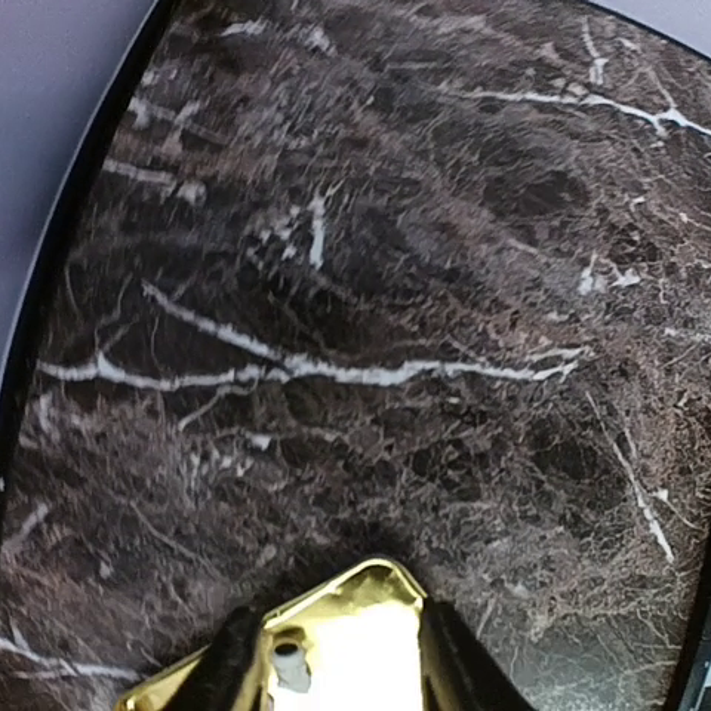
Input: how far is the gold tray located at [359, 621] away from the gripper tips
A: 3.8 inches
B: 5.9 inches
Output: B
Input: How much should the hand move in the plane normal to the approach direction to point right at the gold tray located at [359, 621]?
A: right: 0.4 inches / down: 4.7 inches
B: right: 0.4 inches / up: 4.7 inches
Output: A
